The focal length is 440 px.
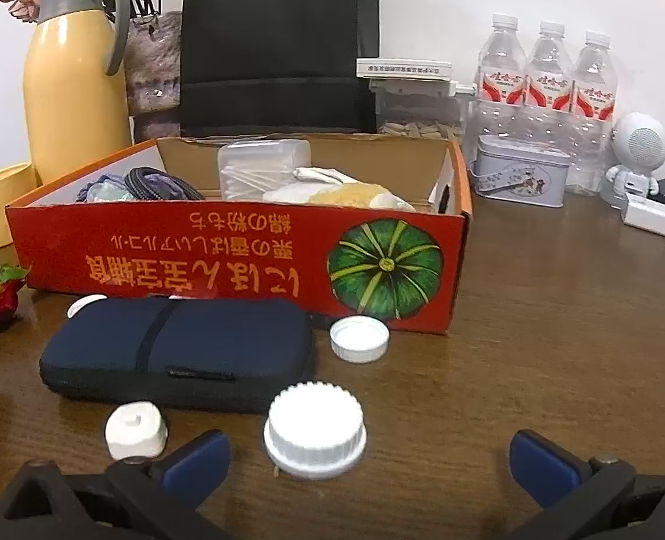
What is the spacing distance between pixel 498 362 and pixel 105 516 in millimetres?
199

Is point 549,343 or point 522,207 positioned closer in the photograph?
point 549,343

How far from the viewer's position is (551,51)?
471mm

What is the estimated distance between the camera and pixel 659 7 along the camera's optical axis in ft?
1.32

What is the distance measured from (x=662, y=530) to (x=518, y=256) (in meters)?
0.31

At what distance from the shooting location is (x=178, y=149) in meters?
0.46

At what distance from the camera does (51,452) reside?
16.3cm

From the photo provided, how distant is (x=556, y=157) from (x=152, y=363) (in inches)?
17.64

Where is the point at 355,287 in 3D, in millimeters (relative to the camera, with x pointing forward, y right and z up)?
(235, 12, -9)

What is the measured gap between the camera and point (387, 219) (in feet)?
0.70

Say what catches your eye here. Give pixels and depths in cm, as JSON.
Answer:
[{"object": "smooth white cap", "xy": [359, 338], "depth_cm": 22.2}, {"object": "dark blue zip case", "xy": [178, 350], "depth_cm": 18.6}, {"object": "ribbed white cap", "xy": [315, 430], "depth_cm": 15.9}]

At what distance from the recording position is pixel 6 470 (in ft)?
0.49

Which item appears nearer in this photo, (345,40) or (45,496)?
(45,496)

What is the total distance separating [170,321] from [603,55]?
22.58 inches

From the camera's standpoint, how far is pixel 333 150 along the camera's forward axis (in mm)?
429

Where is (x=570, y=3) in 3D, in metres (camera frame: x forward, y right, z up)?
(0.451, 0.303, 0.374)

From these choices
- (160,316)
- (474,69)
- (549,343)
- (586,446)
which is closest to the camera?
(586,446)

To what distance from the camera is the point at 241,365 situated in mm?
180
